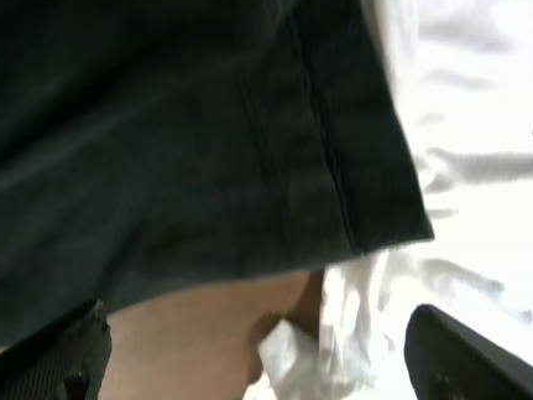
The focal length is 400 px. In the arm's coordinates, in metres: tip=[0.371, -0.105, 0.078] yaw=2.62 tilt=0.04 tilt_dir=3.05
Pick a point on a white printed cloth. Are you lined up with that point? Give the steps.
White printed cloth: pixel (508, 177)
Where the gripper would land: (251, 179)
Error right in the image ~ 0.109 m
Error up in the image ~ 0.003 m
Image right, in the arm's axes = (cos(yaw), sin(yaw)) = (cos(2.62), sin(2.62)) = (-0.867, 0.498)
Image up, in the arm's axes = (-sin(yaw), cos(yaw)) = (-0.498, -0.867)
Move = error right * image right + error up * image up = 0.109 * (-0.867, 0.498) + 0.003 * (-0.498, -0.867) = (-0.096, 0.052) m
New position = tip + move = (0.371, -0.105) + (-0.096, 0.052) = (0.275, -0.053) m
Distance to move = sqrt((-0.096)**2 + 0.052**2) = 0.109 m
Lined up (within 0.02 m)? 0.109 >= 0.02, so no
